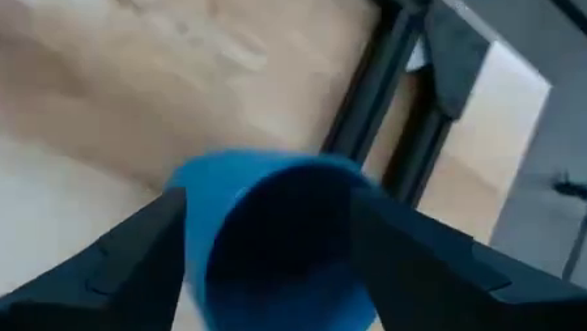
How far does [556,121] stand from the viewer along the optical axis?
2.02 m

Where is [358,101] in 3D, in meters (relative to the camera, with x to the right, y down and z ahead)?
(0.041, -0.042, 0.281)

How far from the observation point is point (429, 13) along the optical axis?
305 millimetres

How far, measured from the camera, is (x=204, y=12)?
0.22 meters

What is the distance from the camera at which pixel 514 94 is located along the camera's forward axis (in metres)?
0.41

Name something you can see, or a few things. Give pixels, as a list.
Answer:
- cup (277,251)

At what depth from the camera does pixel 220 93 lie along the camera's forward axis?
0.23 meters

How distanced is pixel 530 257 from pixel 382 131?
2.05 m

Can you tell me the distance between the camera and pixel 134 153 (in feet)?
0.69

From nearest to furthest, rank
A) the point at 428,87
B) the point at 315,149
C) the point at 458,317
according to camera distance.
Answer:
1. the point at 458,317
2. the point at 315,149
3. the point at 428,87

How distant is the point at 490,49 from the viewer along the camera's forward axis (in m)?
0.37

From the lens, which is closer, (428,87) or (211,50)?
(211,50)

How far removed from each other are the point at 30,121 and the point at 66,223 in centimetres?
5.2

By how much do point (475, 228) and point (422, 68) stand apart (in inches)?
6.36

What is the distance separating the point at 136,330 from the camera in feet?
0.22

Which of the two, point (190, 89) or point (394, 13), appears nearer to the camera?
point (190, 89)

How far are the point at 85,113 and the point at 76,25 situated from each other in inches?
1.64

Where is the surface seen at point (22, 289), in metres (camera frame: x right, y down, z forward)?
(-0.038, 0.018, 0.057)
